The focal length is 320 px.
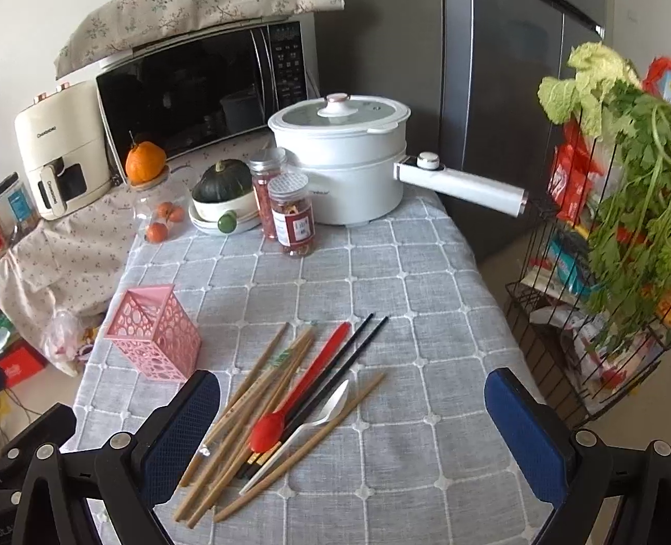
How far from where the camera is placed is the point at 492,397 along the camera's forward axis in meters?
0.094

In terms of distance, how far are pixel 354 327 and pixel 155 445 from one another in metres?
0.328

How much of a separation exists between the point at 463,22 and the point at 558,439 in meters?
0.623

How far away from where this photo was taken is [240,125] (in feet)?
2.077

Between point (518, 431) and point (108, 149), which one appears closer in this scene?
point (518, 431)

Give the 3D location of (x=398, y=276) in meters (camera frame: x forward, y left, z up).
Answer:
(0.436, -0.087, -0.006)

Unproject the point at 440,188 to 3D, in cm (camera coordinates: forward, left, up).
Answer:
(45.2, -15.6, 12.8)

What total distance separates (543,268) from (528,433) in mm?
514

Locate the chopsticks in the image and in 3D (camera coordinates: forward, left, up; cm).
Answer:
[248,413], at (30.4, 9.3, -14.7)

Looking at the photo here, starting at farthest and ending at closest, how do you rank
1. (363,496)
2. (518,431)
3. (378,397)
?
(378,397)
(363,496)
(518,431)

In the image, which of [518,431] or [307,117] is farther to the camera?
[307,117]

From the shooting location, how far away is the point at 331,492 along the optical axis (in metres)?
0.239

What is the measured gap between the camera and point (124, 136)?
0.498 m

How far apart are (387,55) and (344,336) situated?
2.076 feet

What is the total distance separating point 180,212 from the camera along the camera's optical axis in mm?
594

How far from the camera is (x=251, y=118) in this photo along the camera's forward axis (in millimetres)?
634

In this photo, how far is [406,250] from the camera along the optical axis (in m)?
0.475

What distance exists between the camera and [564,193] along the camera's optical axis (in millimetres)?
340
